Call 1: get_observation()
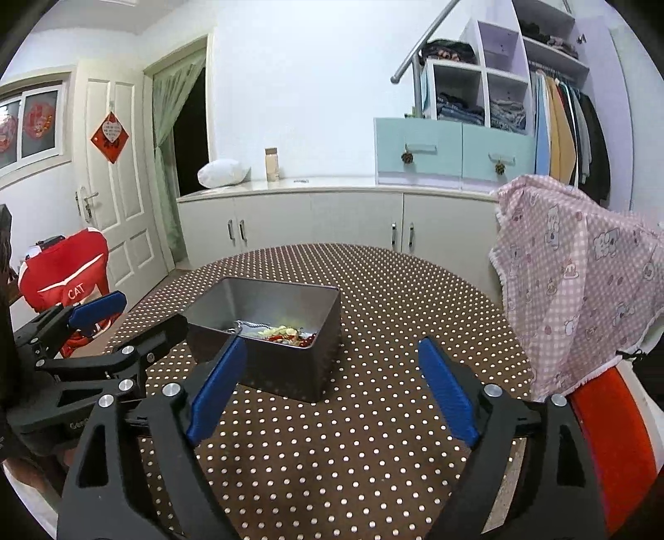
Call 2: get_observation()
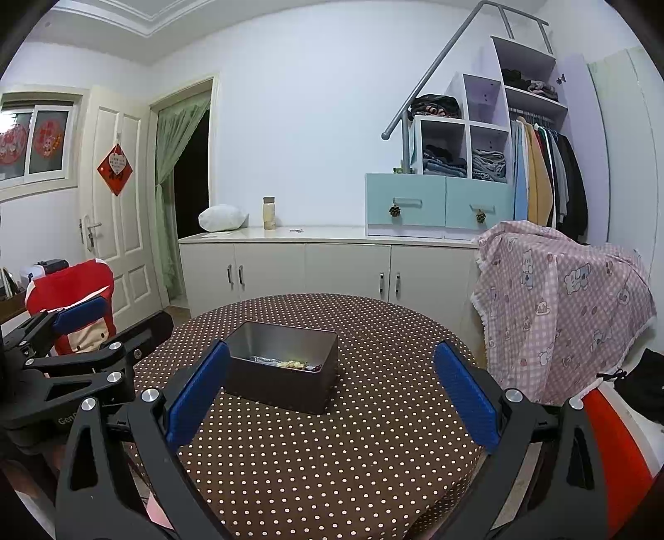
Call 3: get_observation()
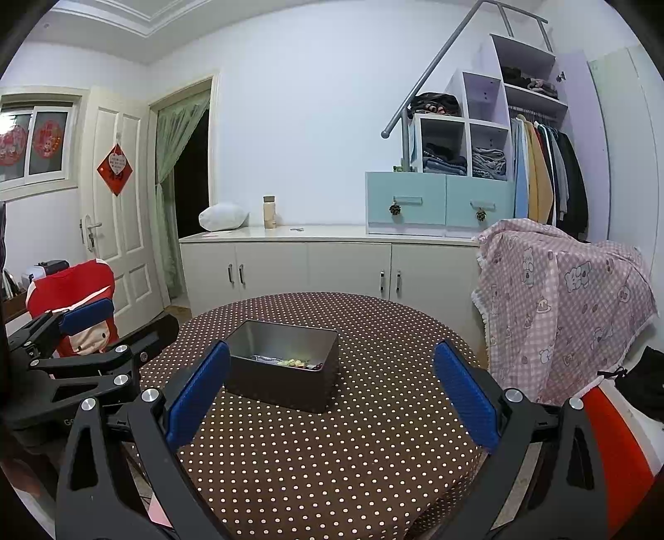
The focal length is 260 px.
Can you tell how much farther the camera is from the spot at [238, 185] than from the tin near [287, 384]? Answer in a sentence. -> The gap is 1338 millimeters.
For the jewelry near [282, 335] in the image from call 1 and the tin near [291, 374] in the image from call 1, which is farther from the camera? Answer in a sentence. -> The jewelry is more distant.
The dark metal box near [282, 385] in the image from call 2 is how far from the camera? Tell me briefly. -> Maybe 264 millimeters.
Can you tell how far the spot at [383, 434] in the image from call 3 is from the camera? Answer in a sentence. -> I'd estimate 235 millimeters.
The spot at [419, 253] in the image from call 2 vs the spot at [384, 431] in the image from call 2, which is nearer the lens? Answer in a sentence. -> The spot at [384, 431] in the image from call 2 is in front.
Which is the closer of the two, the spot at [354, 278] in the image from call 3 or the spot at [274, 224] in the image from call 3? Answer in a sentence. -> I'd say the spot at [354, 278] in the image from call 3.
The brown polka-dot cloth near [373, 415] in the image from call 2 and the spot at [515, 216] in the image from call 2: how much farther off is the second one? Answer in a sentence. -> The gap is 688 millimeters.
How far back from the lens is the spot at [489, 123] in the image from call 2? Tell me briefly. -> Roughly 1060 millimeters.
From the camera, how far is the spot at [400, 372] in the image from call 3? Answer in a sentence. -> That's 341 millimeters.
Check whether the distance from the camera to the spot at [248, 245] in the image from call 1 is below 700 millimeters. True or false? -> False
